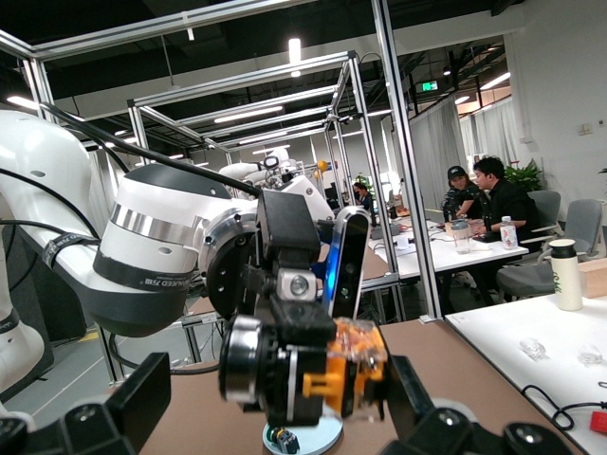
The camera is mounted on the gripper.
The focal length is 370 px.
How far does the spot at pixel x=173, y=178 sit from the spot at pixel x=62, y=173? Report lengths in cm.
In the real scene, the spot at pixel x=62, y=173 and the spot at pixel x=173, y=178 are separated by 21 cm, point to point.
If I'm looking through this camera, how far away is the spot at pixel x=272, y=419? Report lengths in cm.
The spot at pixel x=272, y=419 is at a depth of 15 cm.
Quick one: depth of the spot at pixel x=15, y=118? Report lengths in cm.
The spot at pixel x=15, y=118 has a depth from the camera of 45 cm.
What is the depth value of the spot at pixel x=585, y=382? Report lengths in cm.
The spot at pixel x=585, y=382 sits 81 cm from the camera.
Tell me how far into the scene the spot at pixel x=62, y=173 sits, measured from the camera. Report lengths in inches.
From where the picture was taken, the spot at pixel x=62, y=173 is about 18 in away.
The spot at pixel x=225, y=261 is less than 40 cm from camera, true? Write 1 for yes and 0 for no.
1
